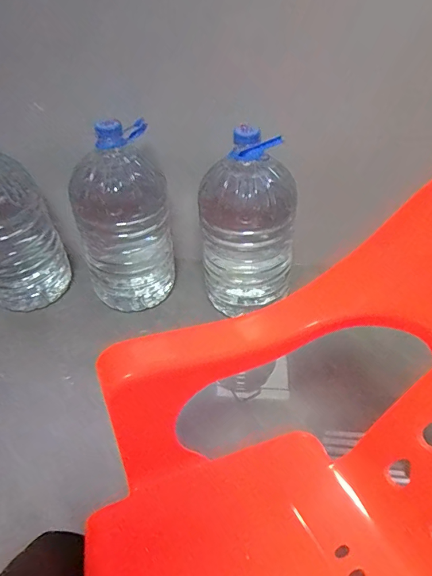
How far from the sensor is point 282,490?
1.665 ft

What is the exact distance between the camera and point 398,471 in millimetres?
459

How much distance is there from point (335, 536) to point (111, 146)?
0.829m

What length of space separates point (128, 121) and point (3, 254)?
0.474 meters

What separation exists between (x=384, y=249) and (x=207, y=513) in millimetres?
372

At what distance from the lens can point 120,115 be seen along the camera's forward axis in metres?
0.891

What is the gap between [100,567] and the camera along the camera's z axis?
453mm

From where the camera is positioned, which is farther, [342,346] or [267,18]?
[342,346]

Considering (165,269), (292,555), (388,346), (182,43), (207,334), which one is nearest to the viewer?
(207,334)

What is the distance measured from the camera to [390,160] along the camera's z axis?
1.032 metres

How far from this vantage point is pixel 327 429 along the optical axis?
0.987 meters

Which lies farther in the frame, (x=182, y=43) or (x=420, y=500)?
(x=182, y=43)

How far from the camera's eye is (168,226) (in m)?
1.026

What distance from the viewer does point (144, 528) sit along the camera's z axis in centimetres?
47.8

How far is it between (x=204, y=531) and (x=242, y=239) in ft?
2.060

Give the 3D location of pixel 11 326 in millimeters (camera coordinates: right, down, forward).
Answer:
(-583, 111, 1163)

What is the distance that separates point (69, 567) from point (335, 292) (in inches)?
18.34

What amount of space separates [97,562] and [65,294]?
859 millimetres

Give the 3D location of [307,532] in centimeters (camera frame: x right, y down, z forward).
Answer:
(10.9, 29.2, 48.6)

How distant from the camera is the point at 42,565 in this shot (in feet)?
1.660

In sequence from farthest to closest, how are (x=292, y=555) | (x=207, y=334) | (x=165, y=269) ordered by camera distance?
(x=165, y=269) → (x=292, y=555) → (x=207, y=334)

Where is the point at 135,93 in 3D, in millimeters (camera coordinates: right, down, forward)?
(-167, -402, 843)
